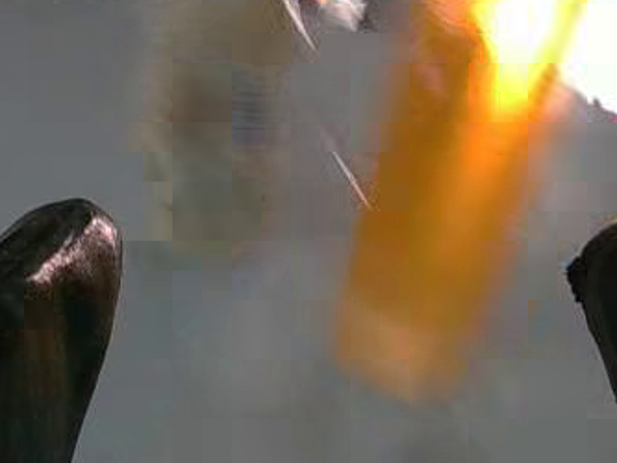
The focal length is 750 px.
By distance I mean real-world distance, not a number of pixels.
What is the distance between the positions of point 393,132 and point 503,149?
3.7 cm

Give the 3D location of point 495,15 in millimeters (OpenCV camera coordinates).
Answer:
(53, -62, 212)

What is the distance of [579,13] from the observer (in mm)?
209

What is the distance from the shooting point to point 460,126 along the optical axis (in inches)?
8.86

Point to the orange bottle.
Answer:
(449, 136)

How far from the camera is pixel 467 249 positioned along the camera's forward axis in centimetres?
23.9

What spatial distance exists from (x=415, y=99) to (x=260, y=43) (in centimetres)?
6.4

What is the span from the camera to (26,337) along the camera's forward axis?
71mm

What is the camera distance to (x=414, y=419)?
0.229 m

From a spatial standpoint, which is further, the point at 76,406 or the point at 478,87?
the point at 478,87

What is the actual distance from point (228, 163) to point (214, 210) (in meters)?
0.021

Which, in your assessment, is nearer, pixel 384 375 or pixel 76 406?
pixel 76 406

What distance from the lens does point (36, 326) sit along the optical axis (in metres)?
0.073

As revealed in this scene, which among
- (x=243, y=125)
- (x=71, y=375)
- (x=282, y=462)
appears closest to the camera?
(x=71, y=375)

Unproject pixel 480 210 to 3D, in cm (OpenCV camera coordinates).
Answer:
(5.4, -0.7, 23.4)

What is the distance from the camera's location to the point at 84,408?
3.52 inches

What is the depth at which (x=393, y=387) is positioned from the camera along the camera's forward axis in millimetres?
241
